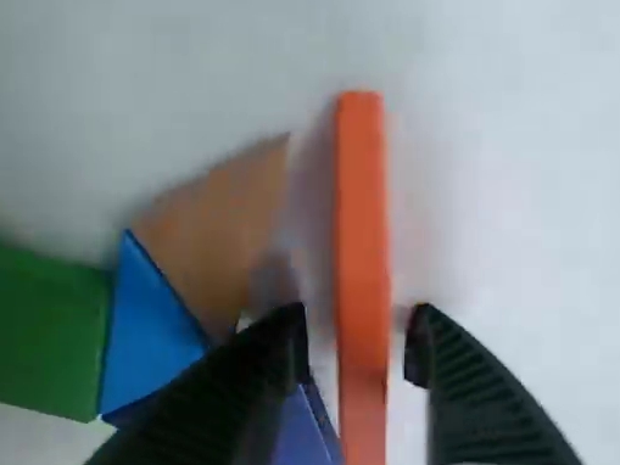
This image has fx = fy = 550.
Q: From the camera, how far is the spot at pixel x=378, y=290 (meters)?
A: About 0.107 meters
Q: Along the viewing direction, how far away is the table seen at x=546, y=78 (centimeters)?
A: About 10.8 centimeters
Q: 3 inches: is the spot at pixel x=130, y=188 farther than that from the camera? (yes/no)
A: Yes
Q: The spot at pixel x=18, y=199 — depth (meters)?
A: About 0.122 meters
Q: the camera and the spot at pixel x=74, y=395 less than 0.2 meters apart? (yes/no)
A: Yes
